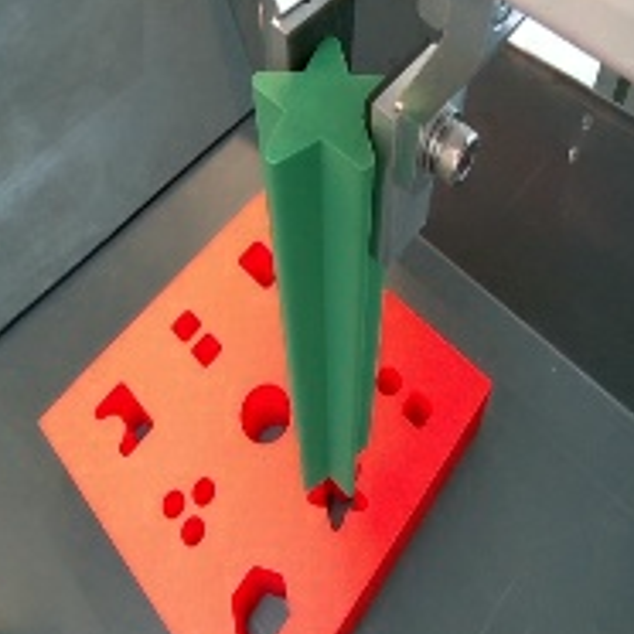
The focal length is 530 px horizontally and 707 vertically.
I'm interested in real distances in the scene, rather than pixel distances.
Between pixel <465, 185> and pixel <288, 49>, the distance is 33.3 centimetres.
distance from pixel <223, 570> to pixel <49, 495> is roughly 16.6 centimetres
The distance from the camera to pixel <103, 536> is 38.7 centimetres.
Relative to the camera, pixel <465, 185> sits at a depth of 43.3 centimetres.
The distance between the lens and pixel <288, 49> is 12.7 centimetres.
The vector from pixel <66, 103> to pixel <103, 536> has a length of 29.1 centimetres.
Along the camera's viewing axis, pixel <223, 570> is 32.3 centimetres out.
